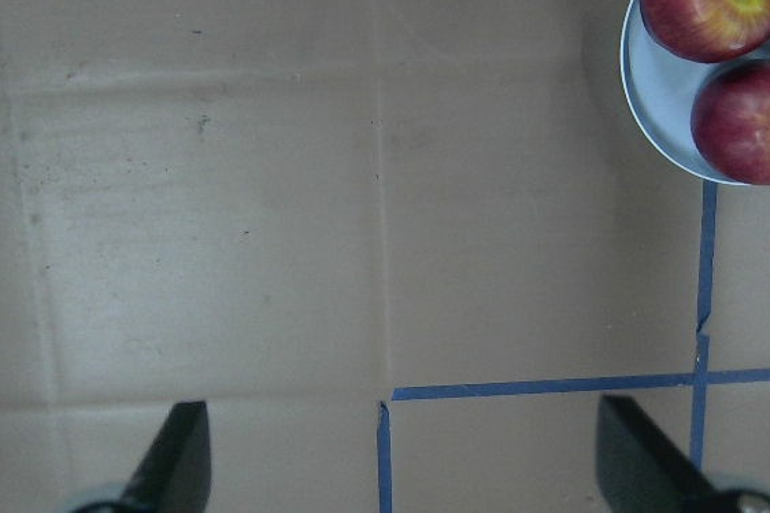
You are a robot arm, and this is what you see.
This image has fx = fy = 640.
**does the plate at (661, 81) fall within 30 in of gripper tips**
Yes

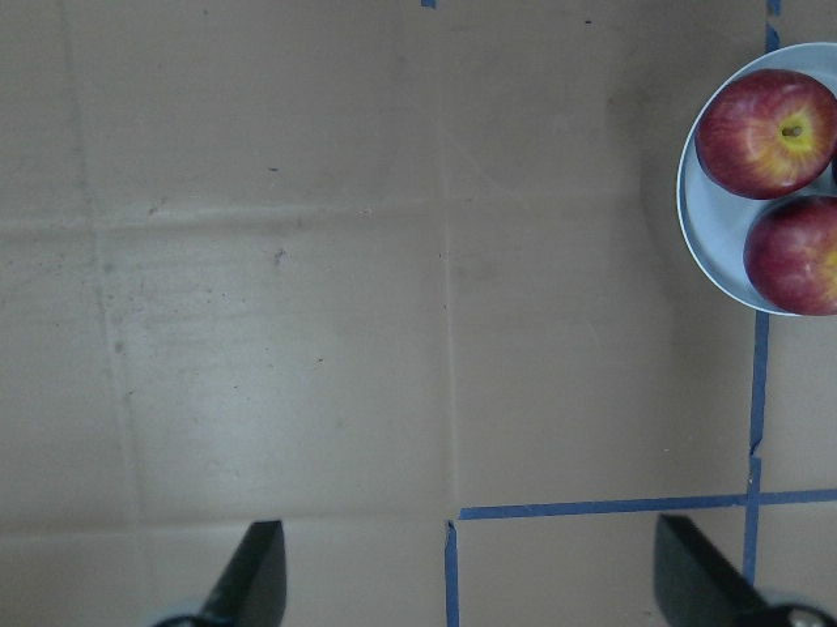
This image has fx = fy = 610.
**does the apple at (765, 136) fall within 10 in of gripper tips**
No

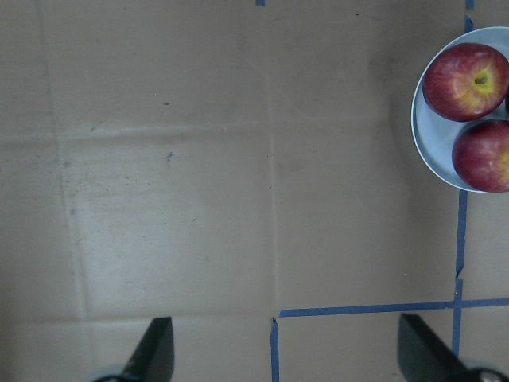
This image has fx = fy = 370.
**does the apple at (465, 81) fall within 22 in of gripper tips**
Yes

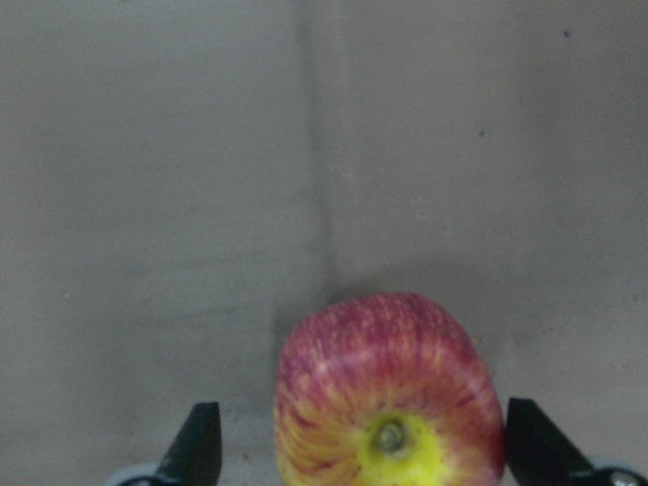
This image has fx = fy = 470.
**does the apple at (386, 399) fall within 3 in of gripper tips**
Yes

